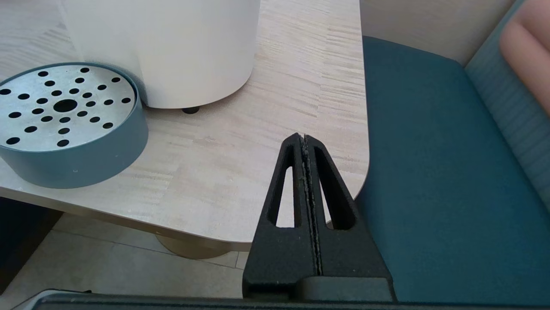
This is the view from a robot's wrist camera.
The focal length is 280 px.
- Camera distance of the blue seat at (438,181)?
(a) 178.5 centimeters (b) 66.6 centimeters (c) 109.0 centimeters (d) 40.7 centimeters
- b
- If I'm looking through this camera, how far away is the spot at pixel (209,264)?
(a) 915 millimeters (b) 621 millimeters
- a
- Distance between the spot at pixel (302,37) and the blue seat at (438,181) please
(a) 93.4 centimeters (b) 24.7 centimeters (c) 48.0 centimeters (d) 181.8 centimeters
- c
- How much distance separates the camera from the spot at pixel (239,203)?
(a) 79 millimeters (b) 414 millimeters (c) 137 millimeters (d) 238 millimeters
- d
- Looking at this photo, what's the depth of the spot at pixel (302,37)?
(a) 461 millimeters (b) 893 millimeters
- a
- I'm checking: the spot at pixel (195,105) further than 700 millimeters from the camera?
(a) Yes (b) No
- b
